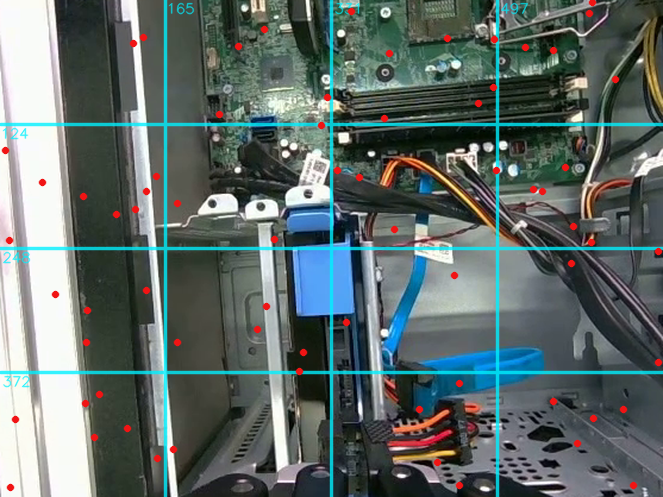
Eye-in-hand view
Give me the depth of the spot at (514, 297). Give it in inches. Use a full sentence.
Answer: The picture puts the spot at (514, 297) at a depth of 12.8 inches.
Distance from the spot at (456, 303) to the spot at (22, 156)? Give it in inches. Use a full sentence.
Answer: Measured in 3D, the distance from the spot at (22, 156) to the spot at (456, 303) is 13.2 inches.
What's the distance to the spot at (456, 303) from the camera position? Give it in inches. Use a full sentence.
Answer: The spot at (456, 303) has a depth from the camera of 12.9 inches.
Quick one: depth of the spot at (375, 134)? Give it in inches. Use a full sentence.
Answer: The range from the camera to the spot at (375, 134) is 11.6 inches.
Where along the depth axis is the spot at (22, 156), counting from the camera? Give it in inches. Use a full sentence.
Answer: Looking through the camera, the spot at (22, 156) is about 13.7 inches away.
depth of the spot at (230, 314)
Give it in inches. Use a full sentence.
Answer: The camera depth at the spot at (230, 314) is 13.0 inches.
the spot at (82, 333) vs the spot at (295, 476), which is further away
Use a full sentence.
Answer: Of the spot at (82, 333) and the spot at (295, 476), the more remote from the camera is the spot at (82, 333).
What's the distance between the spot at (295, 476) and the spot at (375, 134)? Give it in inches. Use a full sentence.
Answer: The distance separating the spot at (295, 476) and the spot at (375, 134) is roughly 8.9 inches.
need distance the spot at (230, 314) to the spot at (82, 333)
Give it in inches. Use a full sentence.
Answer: A straight line from the spot at (230, 314) to the spot at (82, 333) would be 6.8 inches long.
